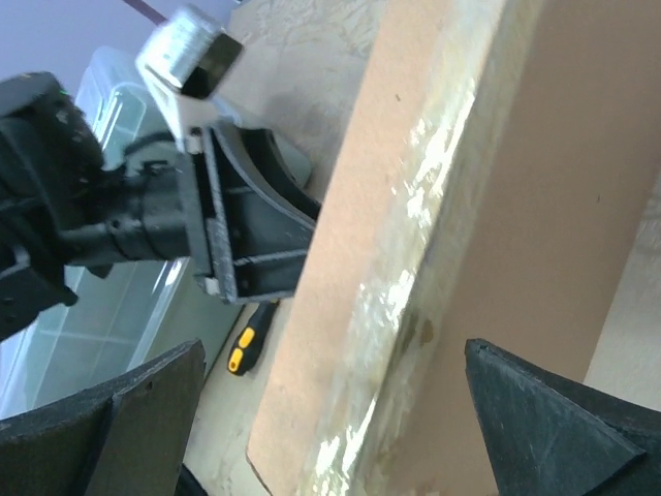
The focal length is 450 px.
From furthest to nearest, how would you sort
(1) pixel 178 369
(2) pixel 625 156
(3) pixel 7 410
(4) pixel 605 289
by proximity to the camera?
(3) pixel 7 410
(4) pixel 605 289
(2) pixel 625 156
(1) pixel 178 369

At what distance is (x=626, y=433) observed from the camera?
6.2 centimetres

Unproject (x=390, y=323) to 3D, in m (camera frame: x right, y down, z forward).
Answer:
(0.019, 0.024, 0.141)

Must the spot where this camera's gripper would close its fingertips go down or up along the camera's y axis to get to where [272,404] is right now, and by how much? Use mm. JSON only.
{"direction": "down", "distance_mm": 34}

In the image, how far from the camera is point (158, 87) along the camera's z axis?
0.788ft

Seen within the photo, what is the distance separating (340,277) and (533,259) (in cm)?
8.0

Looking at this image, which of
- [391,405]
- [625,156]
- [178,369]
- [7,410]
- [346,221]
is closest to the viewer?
[178,369]

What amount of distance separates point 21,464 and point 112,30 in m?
0.821

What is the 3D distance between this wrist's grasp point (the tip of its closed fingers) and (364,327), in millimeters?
10

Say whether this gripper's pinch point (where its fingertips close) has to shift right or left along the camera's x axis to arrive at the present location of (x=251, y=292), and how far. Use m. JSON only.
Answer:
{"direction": "left", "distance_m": 0.047}

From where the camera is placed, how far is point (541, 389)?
0.291 ft

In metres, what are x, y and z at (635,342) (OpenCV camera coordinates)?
(0.171, 0.053, 0.244)

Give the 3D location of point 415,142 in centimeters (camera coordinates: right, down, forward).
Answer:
(2.8, -3.5, 14.9)

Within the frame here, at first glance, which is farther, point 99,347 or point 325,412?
point 99,347

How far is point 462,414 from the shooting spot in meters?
0.171

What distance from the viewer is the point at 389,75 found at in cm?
16.6

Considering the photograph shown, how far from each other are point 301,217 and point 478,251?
11.5cm

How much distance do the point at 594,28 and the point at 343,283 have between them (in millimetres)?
136

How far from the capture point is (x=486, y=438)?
0.395 feet

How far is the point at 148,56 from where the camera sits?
0.786 ft

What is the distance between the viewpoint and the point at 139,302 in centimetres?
46.9

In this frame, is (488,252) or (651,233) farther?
(651,233)

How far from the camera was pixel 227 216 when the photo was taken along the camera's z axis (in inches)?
9.69

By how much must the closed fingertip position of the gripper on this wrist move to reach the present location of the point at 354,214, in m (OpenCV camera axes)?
(0.007, -0.040, 0.017)

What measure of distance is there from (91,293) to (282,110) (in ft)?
1.048

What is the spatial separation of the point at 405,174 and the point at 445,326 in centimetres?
5.3
